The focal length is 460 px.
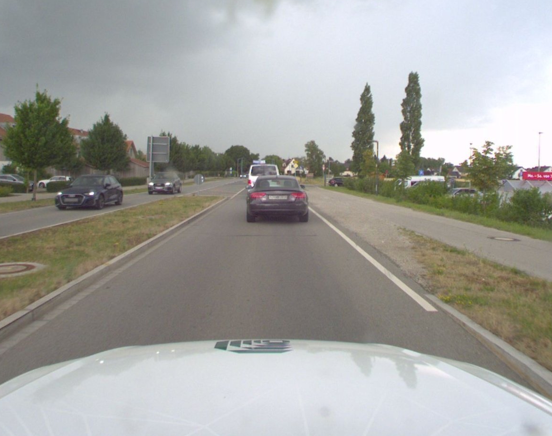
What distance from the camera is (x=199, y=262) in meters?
7.67

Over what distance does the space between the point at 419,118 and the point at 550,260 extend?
6368cm

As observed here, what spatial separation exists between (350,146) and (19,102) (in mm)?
52155

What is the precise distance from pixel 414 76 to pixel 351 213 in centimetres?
5722

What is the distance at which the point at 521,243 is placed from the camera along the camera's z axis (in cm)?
1144

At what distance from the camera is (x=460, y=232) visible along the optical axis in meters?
13.1

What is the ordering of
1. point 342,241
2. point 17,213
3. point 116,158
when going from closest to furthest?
point 342,241 < point 17,213 < point 116,158

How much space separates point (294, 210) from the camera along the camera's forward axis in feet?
41.7

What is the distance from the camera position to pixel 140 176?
75.4 meters

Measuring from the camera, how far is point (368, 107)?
68.9 metres

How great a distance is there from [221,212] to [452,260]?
412 inches

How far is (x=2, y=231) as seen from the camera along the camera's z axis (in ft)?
37.9

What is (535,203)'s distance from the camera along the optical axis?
19021mm

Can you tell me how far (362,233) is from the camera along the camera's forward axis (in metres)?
12.3

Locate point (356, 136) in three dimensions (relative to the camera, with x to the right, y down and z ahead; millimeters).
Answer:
(12173, -12635, 71200)

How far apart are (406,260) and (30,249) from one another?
6.92 m

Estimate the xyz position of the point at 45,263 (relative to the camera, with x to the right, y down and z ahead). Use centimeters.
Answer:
(-374, 72, 731)

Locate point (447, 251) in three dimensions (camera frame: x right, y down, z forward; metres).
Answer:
(3.34, 0.62, 9.51)

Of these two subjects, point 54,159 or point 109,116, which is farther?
point 109,116

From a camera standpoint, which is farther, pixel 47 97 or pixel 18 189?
pixel 18 189

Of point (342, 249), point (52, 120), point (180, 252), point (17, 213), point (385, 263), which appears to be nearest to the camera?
point (385, 263)

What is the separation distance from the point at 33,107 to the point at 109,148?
11919 millimetres

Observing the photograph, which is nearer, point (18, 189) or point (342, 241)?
point (342, 241)
